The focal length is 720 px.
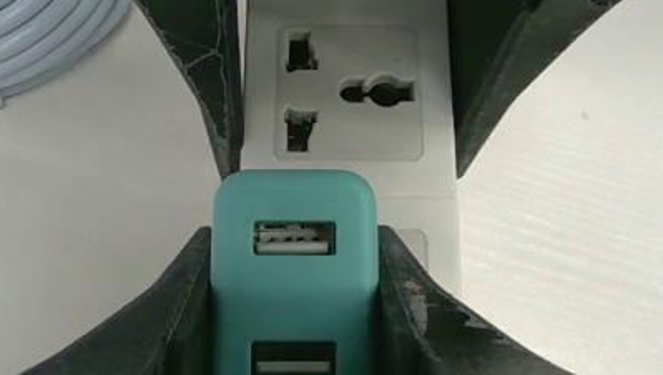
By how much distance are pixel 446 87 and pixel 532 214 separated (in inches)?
3.81

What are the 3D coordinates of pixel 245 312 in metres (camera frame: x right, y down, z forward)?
(-0.012, 0.017, 0.098)

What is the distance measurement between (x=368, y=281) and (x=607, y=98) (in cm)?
19.4

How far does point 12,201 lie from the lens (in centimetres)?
23.6

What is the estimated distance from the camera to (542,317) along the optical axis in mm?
228

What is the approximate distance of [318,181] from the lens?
0.111 m

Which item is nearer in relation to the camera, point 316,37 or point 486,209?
point 316,37

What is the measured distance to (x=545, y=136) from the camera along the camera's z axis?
0.259m

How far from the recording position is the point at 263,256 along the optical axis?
0.354ft

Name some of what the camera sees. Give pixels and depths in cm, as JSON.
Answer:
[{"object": "white power strip", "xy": [349, 92], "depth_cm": 16.4}]

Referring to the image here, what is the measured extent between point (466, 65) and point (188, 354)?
10.2 cm

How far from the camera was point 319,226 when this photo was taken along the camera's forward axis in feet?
0.363

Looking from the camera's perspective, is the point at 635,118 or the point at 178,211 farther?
the point at 635,118

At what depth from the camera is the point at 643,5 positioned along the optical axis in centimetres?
29.1

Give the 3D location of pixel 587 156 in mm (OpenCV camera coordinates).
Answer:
(90, -11, 257)

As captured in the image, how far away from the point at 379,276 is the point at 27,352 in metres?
0.144

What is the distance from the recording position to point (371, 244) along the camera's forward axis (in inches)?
4.31

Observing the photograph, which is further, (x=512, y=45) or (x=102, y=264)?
(x=102, y=264)
